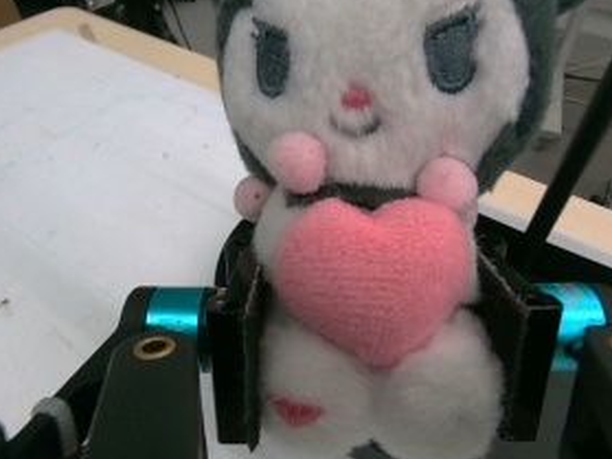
- the pink heart width estimate (inches): 1.1
- the pink heart depth estimate (inches): 2.8
- range the plush toy near (374, 183) to the pink heart near (378, 277) (inches): 0.7
